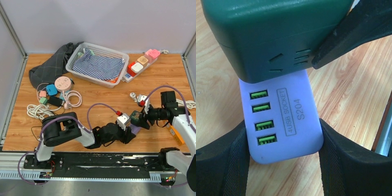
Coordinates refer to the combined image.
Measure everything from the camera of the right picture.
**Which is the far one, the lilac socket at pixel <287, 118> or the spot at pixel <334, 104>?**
The spot at pixel <334, 104> is further away.

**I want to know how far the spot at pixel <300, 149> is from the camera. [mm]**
Roughly 110 mm.

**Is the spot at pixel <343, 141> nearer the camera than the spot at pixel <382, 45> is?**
Yes

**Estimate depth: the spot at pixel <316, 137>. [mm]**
About 112 mm.

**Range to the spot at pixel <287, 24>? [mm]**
Maybe 63 mm.

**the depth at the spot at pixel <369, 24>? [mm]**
Somewhere near 70 mm.

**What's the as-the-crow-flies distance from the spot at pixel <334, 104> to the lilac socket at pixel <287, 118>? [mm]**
Approximately 97 mm.

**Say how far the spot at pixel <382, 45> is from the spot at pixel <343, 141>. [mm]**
That's roughly 232 mm.

